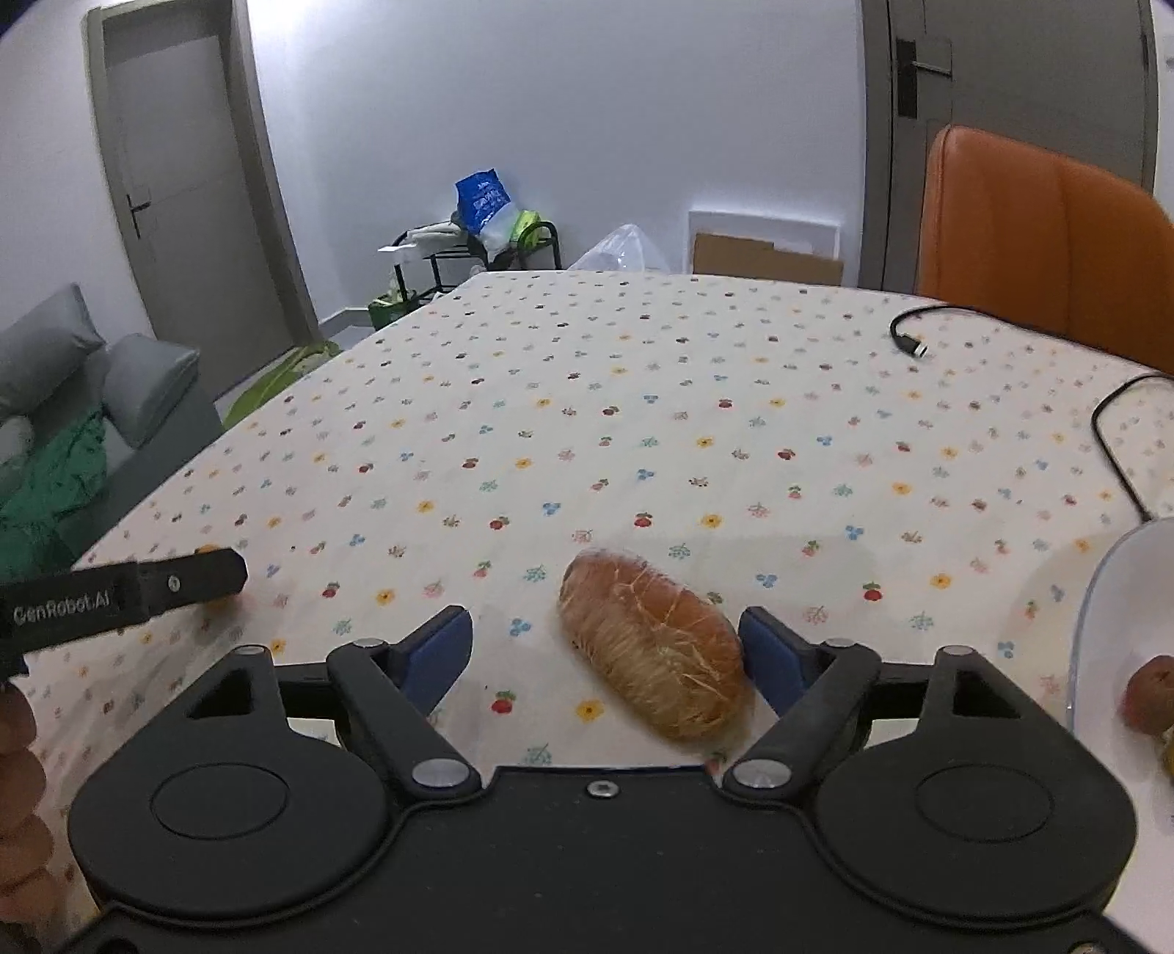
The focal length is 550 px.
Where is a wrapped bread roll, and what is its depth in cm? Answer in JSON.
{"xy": [655, 654], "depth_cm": 14.5}
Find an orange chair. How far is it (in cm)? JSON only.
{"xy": [1042, 235], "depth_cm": 37.9}
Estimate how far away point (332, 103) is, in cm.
174.8
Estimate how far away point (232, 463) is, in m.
0.28
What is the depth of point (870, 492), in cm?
20.8
